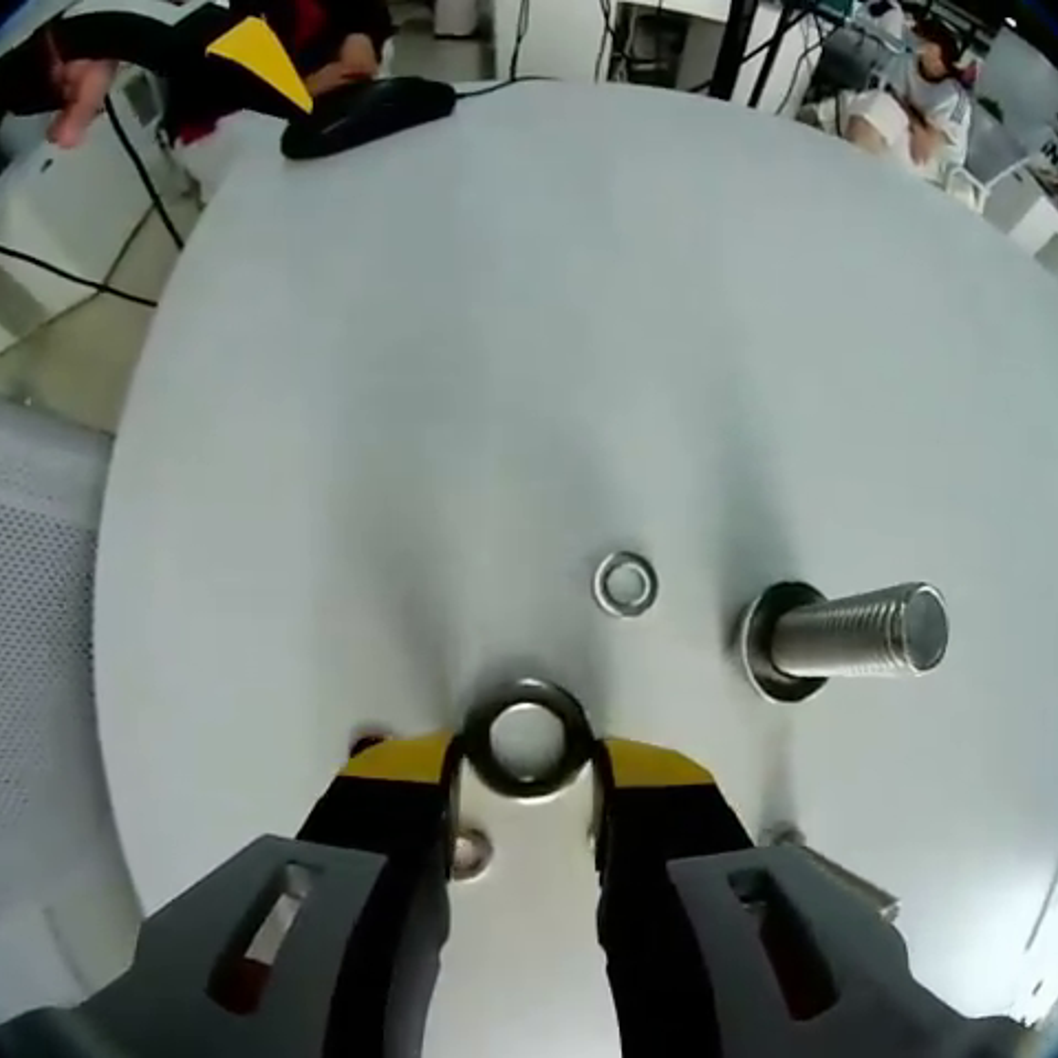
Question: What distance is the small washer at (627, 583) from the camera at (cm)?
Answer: The small washer at (627, 583) is at a depth of 13.4 centimetres.

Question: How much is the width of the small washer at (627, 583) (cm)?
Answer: To grasp the small washer at (627, 583), the gripper must open about 1.8 centimetres.

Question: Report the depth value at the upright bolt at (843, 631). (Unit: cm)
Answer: Seen from the camera, the upright bolt at (843, 631) lies at a depth of 8.0 centimetres.

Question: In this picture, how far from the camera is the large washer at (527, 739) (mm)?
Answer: In this image, the depth of the large washer at (527, 739) is roughly 124 millimetres.

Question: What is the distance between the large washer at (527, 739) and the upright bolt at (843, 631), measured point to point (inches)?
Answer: The real-world distance between the large washer at (527, 739) and the upright bolt at (843, 631) is approximately 3.4 inches.

